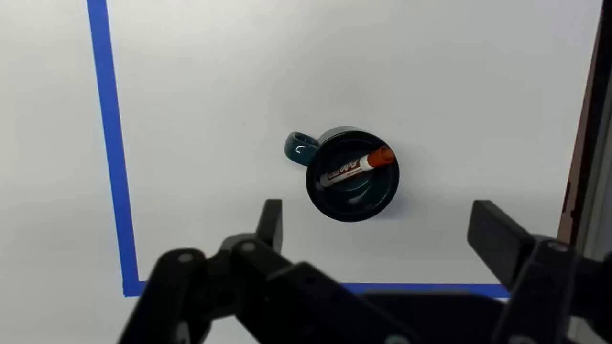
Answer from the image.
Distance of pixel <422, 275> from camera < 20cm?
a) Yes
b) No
b
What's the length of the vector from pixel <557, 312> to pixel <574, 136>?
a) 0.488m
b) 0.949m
a
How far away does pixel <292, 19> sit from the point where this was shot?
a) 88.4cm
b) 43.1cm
b
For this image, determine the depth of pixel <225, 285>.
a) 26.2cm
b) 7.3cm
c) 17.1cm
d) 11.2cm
d
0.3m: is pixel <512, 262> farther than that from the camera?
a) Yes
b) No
b
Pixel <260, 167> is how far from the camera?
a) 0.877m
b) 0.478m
b
